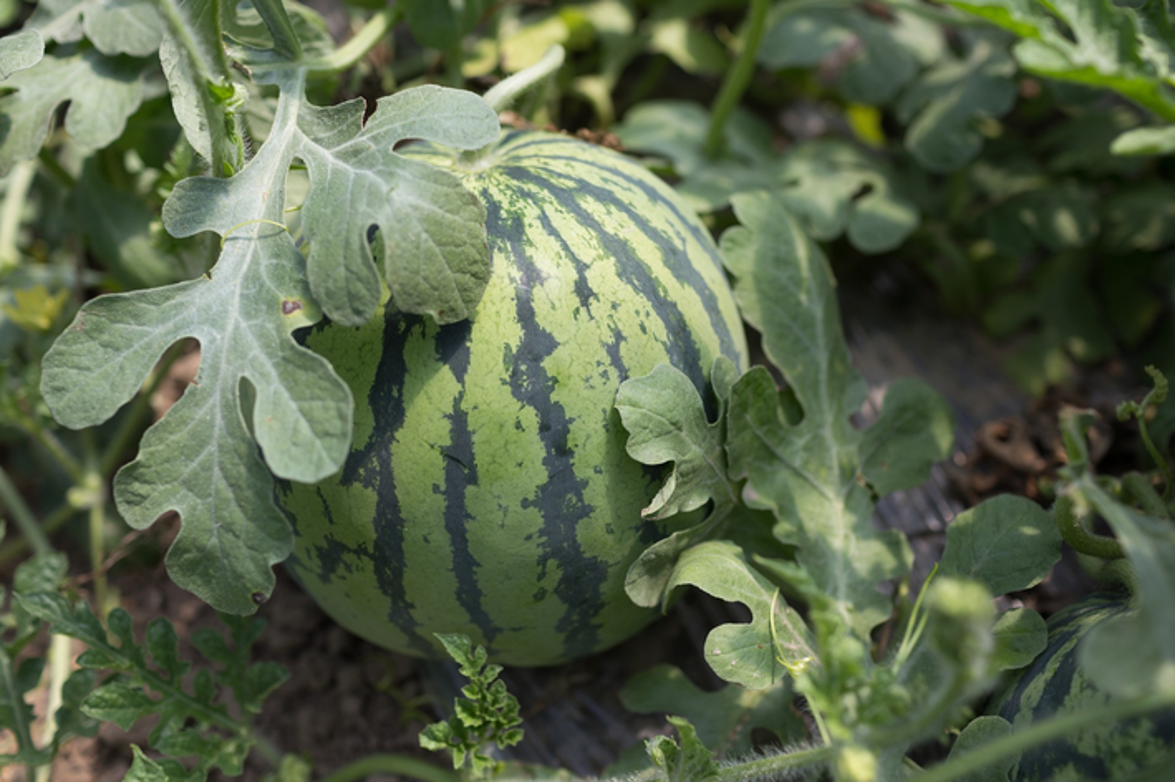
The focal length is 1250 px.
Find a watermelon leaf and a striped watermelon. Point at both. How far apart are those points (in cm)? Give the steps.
Watermelon leaf: at (269, 317), depth: about 50.4 cm
Striped watermelon: at (514, 419), depth: about 51.0 cm
Difference in the image plane: about 10.7 cm
Depth difference = 51.0 - 50.4 = 0.6 cm
Total distance = sqrt(difference in the image plane^2 + depth difference^2) = sqrt(10.7^2 + 0.6^2) = 10.7 cm
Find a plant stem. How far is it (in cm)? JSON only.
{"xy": [524, 80], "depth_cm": 59.8}
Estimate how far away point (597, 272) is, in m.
0.529
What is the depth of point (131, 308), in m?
0.510
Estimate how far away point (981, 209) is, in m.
0.802
